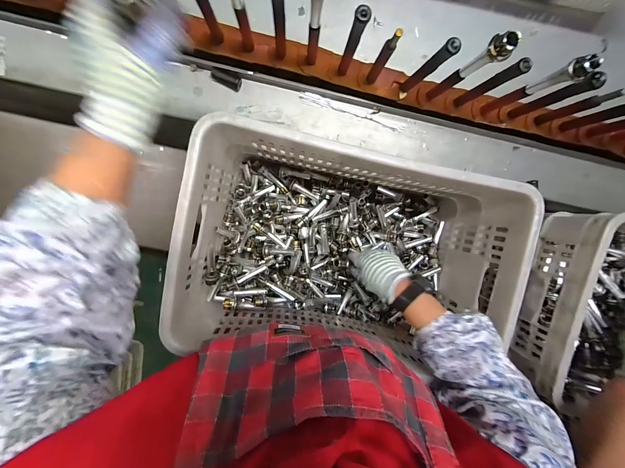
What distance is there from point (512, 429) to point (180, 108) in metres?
0.63

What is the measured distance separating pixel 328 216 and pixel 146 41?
1.374ft

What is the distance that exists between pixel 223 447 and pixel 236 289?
34.5cm

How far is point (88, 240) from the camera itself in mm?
241

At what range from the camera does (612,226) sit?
0.42 meters

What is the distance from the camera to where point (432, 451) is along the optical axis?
22.9 cm

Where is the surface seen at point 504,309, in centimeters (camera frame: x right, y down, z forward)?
(31.8, 12.5, 44.1)

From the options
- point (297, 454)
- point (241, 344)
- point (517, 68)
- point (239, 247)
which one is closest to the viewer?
point (297, 454)

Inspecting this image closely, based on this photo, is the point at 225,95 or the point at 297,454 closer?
the point at 297,454

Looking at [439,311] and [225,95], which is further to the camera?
[225,95]

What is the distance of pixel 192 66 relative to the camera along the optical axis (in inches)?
17.43

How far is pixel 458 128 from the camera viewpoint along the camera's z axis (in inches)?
19.37

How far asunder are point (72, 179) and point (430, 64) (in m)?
0.45

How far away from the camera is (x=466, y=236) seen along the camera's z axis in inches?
21.80

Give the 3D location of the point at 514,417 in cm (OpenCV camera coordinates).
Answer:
(22.1, 20.1, 29.2)

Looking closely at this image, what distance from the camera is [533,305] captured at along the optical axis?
52.7 centimetres

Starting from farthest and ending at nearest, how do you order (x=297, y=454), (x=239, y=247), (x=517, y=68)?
(x=239, y=247) > (x=517, y=68) > (x=297, y=454)

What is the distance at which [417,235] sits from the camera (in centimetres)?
63.1

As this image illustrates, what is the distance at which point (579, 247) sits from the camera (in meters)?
0.46

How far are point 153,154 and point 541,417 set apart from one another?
842mm

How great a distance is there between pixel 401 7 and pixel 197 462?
26.43 inches

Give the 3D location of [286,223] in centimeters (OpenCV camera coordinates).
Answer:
(-5.8, -2.4, 58.9)

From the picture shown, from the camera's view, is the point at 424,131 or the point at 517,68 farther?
the point at 424,131
